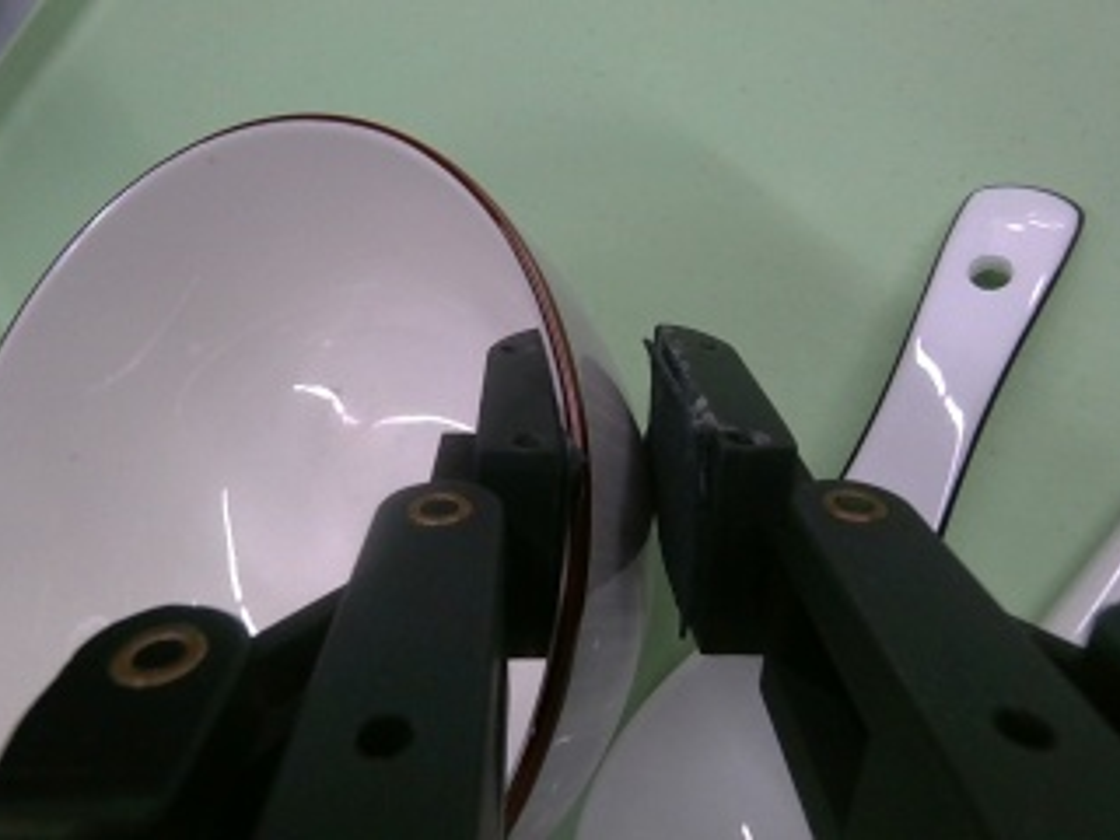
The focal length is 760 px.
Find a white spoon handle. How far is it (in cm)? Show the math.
Pixel: (1013, 232)
Edges: (915, 324), (1007, 366)
Size in pixels = √((1007 - 915)² + (366 - 324)²) = 101 px
Actual size ≈ 1.4 cm
Distance from the camera = focal length · actual size / size in pixels = 760 · 1.4 / 101 = 10.5 cm
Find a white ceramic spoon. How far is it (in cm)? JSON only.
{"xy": [694, 782], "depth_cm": 12.0}
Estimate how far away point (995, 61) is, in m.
0.129
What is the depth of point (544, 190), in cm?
16.3
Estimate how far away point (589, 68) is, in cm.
16.7
